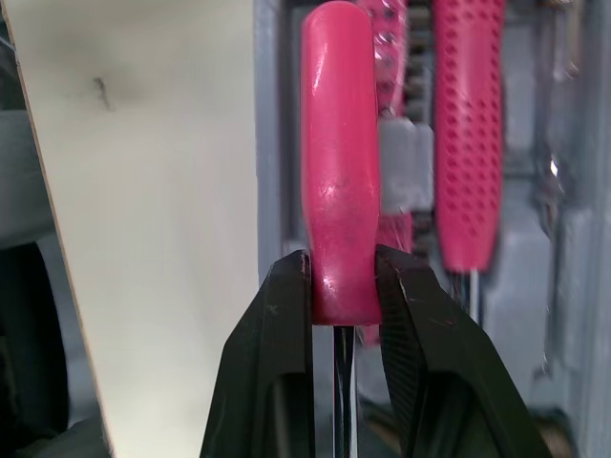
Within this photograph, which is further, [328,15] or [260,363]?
[328,15]

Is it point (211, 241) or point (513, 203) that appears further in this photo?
point (211, 241)

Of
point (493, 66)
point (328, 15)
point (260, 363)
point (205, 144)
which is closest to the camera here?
point (260, 363)

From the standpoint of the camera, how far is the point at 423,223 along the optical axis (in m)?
0.131

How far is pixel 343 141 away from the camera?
0.289 ft

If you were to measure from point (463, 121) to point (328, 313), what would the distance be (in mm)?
81

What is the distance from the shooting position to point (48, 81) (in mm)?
154

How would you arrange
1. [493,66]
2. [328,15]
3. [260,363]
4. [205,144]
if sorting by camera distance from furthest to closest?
[205,144]
[493,66]
[328,15]
[260,363]

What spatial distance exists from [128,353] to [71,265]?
0.150 ft

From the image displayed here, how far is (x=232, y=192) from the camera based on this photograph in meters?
0.149

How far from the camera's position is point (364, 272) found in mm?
85

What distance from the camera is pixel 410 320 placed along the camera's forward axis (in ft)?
0.215

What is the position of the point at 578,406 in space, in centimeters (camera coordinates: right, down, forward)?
(9.6, 6.2, 12.9)

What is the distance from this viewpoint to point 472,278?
13.0 centimetres

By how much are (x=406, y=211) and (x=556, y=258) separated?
5.5 cm

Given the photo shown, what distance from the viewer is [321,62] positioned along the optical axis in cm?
9.1

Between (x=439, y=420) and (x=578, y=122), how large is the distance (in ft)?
0.371

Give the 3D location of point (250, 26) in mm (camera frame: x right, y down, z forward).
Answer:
(-20, -77, 139)

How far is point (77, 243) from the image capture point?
160 mm

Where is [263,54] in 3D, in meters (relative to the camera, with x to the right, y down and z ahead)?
(-0.014, -0.060, 0.128)

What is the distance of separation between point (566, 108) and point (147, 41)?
0.155 metres

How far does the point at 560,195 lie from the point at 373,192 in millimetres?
79

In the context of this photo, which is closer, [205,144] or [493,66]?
[493,66]
